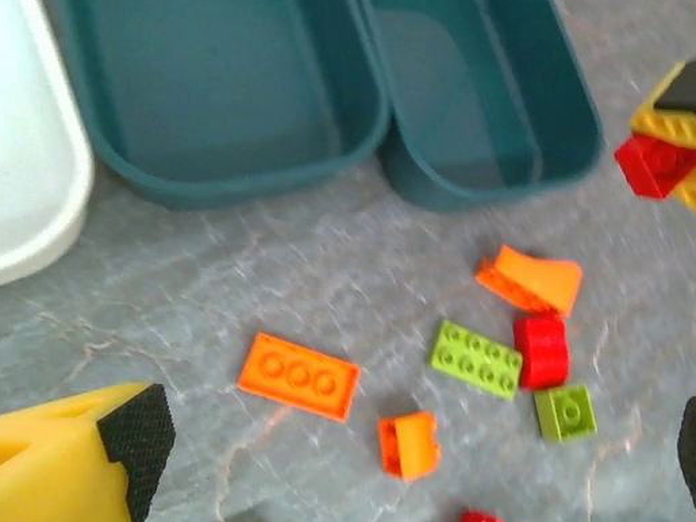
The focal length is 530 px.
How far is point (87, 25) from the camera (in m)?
0.33
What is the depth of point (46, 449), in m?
0.07
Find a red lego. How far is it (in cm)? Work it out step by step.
Position in the image: (656, 165)
Edges: (615, 159), (685, 176)
Size in the image = sqrt((685 - 615)**2 + (176 - 159)**2) = 72 px
Real size ~ 3.7 cm
Distance = focal length * real size / size in the image = 530 * 3.7 / 72 = 27.2 cm
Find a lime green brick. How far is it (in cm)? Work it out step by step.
Position in the image: (466, 354)
Edges: (468, 381), (487, 338)
Size in the image = sqrt((487 - 468)**2 + (381 - 338)**2) = 47 px
Real size ~ 3.2 cm
Distance = focal length * real size / size in the image = 530 * 3.2 / 47 = 36.1 cm
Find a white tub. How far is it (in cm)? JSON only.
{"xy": [42, 158], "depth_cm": 29.7}
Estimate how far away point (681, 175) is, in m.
0.28
